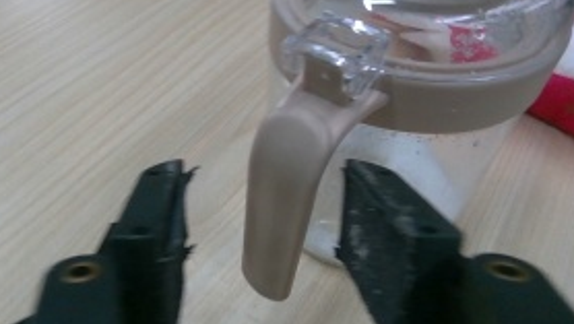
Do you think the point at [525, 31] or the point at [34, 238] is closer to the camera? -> It's the point at [525, 31].
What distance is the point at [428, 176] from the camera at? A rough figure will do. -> Its depth is about 5 inches.
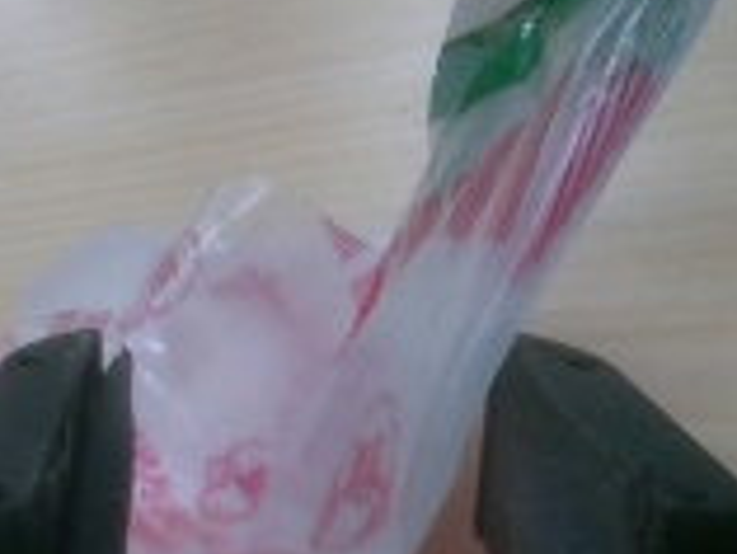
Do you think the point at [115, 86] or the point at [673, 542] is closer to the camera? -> It's the point at [673, 542].
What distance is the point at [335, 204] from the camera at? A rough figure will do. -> Its depth is about 10 inches.
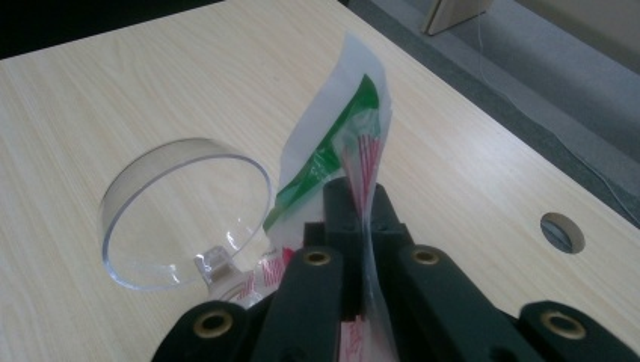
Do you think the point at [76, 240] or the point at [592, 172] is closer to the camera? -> It's the point at [76, 240].
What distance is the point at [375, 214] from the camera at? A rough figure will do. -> Its depth is about 3 inches.
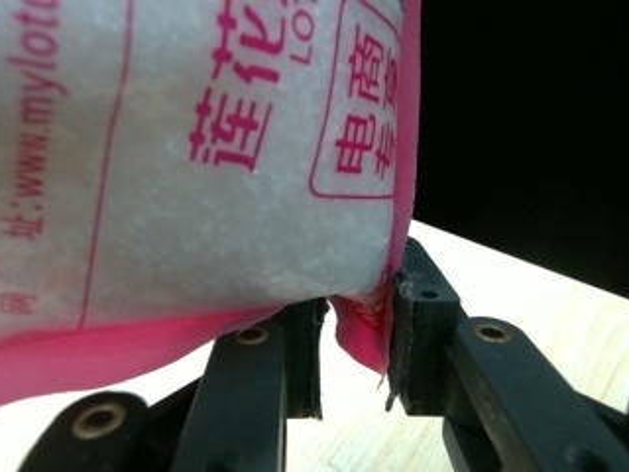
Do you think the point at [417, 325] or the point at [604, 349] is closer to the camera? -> It's the point at [417, 325].
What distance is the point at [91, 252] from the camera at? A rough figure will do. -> Its depth is about 2 inches.
